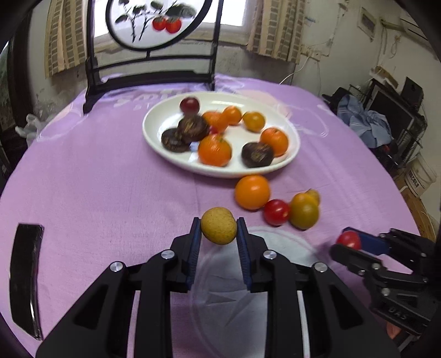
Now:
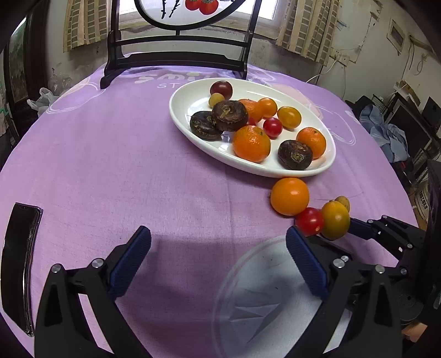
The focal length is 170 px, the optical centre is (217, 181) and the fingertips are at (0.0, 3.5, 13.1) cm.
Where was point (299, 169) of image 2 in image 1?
[260, 167]
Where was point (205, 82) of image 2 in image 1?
[175, 99]
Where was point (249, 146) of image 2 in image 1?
[210, 153]
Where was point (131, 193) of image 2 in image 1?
[116, 203]
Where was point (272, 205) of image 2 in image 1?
[238, 202]
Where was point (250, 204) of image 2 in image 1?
[216, 203]
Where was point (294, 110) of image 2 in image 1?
[258, 114]
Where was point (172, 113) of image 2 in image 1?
[145, 133]
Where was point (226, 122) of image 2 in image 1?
[190, 136]
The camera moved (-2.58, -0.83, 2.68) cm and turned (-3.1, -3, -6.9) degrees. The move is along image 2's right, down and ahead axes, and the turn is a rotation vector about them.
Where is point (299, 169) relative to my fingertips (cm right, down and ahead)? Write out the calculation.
Match in image 1: (260, 167)
Lens distortion: too large to triangulate
Estimated depth ≈ 17.8 cm
Right of the camera ≈ 9.3 cm
Down from the camera ≈ -1.4 cm
From the fingertips = (right, down, depth) - fingertips = (9.3, -1.4, 17.8) - (0.0, 3.5, 13.1) = (9.3, -4.9, 4.7) cm
Between the fingers? no
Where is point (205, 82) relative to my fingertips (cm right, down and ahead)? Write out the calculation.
Match in image 1: (175, 99)
Lens distortion: too large to triangulate
Estimated depth ≈ 27.0 cm
Right of the camera ≈ -2.3 cm
Down from the camera ≈ -18.0 cm
From the fingertips = (right, down, depth) - fingertips = (-2.3, -18.0, 27.0) - (0.0, 3.5, 13.1) = (-2.3, -21.5, 13.9) cm
Between the fingers? no
